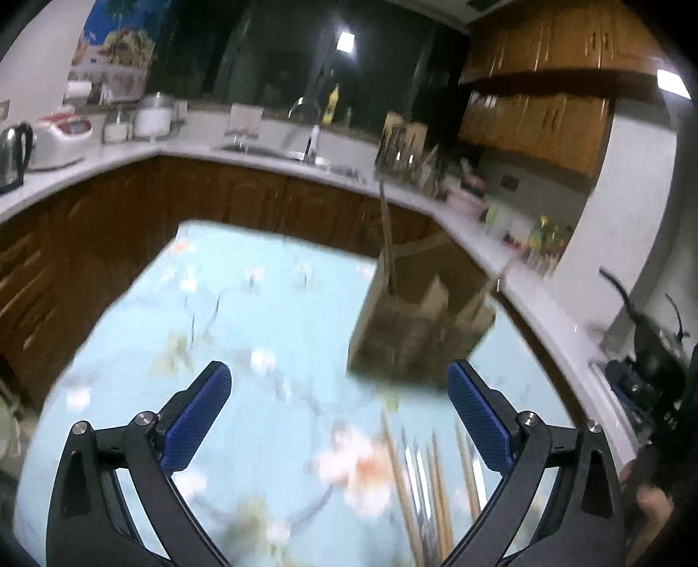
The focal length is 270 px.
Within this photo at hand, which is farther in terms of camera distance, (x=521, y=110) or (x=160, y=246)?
(x=160, y=246)

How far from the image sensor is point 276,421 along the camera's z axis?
24.3 centimetres

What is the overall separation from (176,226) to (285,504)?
143.5 centimetres

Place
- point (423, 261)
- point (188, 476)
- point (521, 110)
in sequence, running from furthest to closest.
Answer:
1. point (521, 110)
2. point (423, 261)
3. point (188, 476)

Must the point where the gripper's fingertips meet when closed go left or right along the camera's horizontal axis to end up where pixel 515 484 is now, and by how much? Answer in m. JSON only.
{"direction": "right", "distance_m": 0.043}

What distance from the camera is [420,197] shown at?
1.463 m

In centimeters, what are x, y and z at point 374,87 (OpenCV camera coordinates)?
(26.1, -136.8, 146.9)

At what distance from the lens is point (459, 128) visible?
154.8 centimetres

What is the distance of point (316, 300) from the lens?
1.436 ft

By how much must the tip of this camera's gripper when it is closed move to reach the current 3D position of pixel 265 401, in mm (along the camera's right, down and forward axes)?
(-74, 86, 128)

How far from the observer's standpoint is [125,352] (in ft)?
0.771

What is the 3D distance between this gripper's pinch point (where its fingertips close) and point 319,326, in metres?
0.258

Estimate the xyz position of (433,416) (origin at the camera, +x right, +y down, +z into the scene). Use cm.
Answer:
(12.3, 16.4, 29.8)

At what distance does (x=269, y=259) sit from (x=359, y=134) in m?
1.398

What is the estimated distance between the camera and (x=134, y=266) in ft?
3.588

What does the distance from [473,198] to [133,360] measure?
1.721 m

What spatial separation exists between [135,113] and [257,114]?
80.6cm

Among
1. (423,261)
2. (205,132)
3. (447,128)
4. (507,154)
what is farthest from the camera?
(447,128)

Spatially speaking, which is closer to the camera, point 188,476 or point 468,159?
point 188,476

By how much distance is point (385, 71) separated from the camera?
1.408 m

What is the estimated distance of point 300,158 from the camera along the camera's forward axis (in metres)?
1.494

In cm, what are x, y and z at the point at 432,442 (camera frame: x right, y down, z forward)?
(11.4, 18.2, 26.4)

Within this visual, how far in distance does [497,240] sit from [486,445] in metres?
1.381

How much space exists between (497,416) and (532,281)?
99.2 centimetres

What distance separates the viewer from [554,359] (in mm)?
447

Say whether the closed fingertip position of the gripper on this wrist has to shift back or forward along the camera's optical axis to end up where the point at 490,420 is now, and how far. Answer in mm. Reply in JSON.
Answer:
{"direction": "back", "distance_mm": 62}
